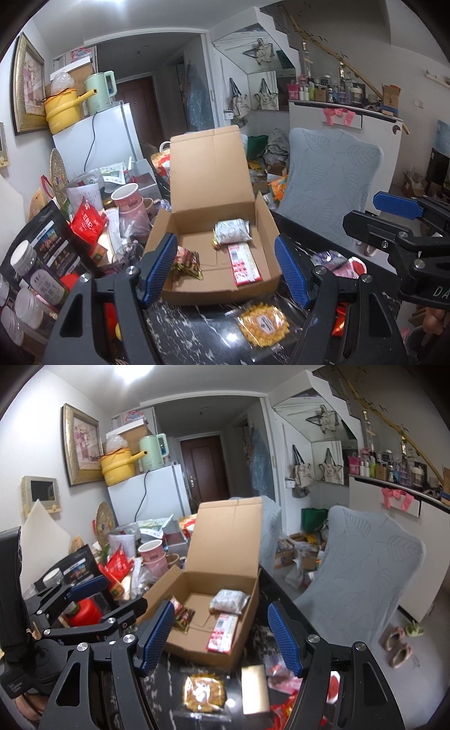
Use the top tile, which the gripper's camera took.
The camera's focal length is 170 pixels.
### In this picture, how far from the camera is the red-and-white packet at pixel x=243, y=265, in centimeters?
36.6 centimeters

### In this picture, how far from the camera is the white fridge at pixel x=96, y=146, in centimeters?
73.8 centimeters

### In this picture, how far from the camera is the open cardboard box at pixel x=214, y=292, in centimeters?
25.4 centimeters

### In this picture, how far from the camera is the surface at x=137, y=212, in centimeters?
41.6 centimeters

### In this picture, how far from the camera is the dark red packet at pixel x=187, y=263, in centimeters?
36.2 centimeters

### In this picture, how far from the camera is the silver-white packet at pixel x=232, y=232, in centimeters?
41.3 centimeters

